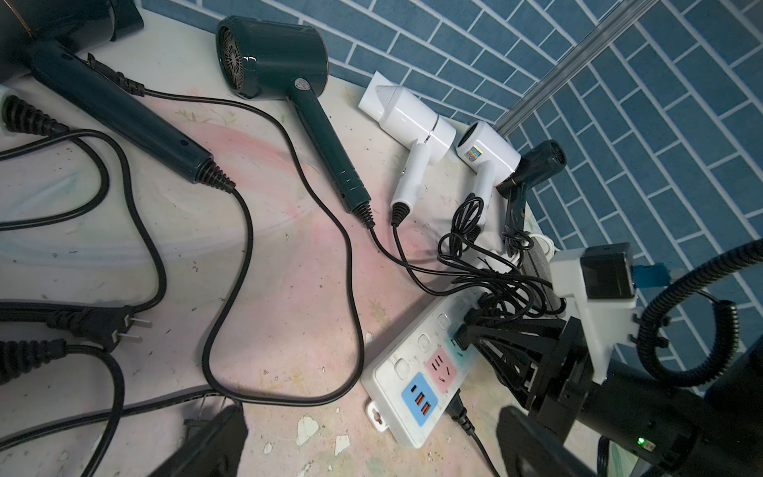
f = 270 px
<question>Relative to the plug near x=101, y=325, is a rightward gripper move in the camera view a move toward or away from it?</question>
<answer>Away from.</answer>
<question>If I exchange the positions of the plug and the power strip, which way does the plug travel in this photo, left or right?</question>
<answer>Right.</answer>
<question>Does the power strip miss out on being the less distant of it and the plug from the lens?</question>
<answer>Yes.</answer>
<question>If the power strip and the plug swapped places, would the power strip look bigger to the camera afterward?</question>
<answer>Yes.</answer>
